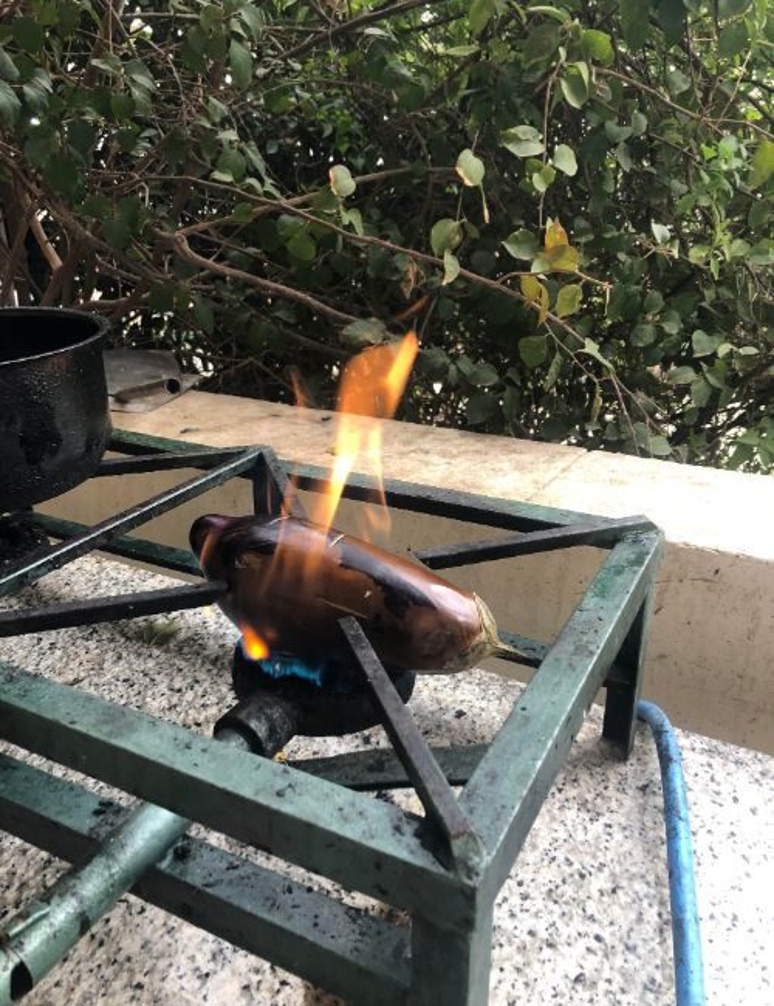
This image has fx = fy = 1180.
object width the eggplant at pixel (336, 588): 7.6 cm
the burner head at pixel (301, 703) longest dimension: 11.8 cm
direct distance the burner head at pixel (301, 703)–the eggplant at pixel (336, 588): 7.7 cm
